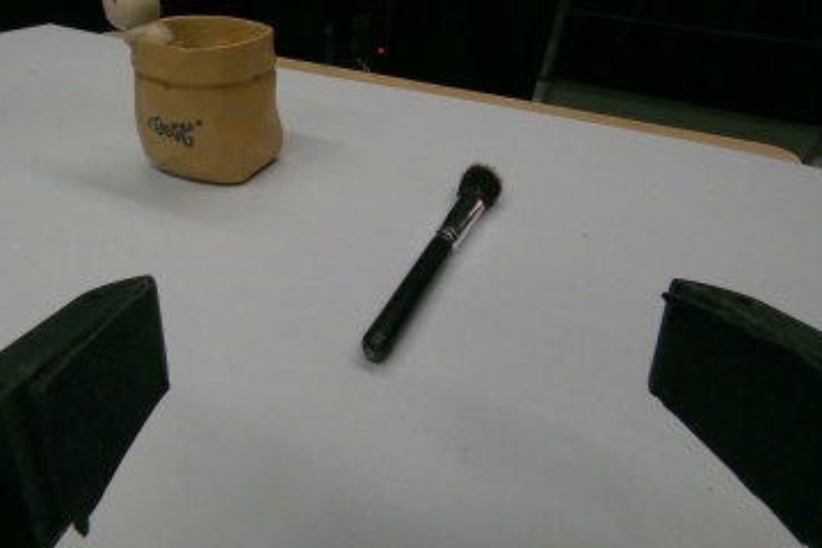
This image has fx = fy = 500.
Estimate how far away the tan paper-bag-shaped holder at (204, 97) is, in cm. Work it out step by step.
Actual span ≈ 7.9 cm
Edge pixels: (134, 106), (275, 94)
Span in pixels = √((275 − 134)² + (106 − 94)²) = 142 px
Depth = focal length × actual span ÷ span in pixels = 500 × 7.9 ÷ 142 = 27.8 cm
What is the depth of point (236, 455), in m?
0.151
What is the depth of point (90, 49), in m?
0.522
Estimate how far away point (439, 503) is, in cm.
14.0
